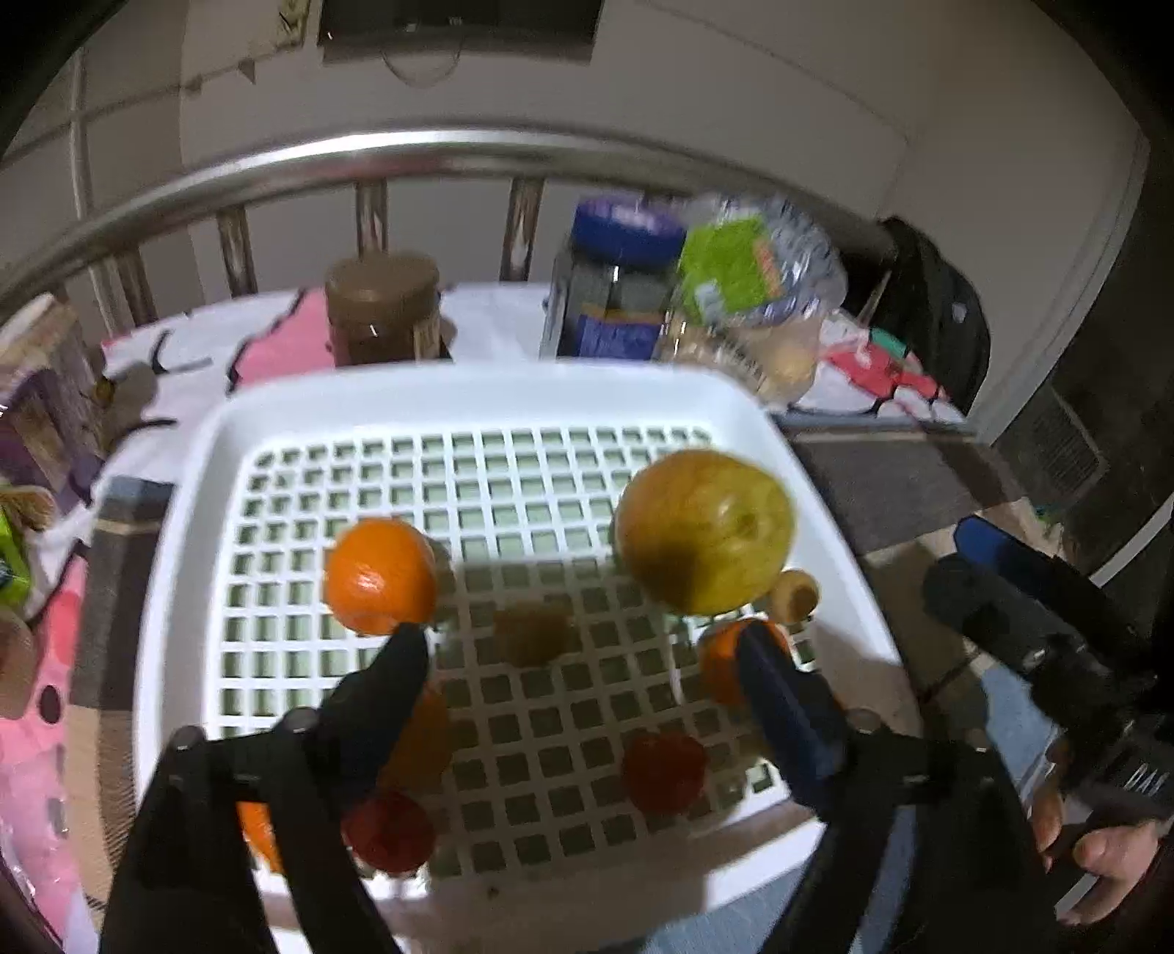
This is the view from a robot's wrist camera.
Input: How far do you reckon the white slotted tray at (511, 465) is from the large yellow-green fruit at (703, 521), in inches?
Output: Roughly 4 in in a straight line.
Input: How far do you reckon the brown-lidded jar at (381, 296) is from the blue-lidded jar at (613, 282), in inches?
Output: Roughly 5 in in a straight line.
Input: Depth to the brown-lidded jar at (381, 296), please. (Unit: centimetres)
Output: Maybe 21 cm.
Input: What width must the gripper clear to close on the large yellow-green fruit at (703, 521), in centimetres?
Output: Something like 7 cm.
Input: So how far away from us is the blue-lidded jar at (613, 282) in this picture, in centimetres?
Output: 22 cm.
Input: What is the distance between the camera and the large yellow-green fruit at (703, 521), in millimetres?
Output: About 144 mm from the camera.
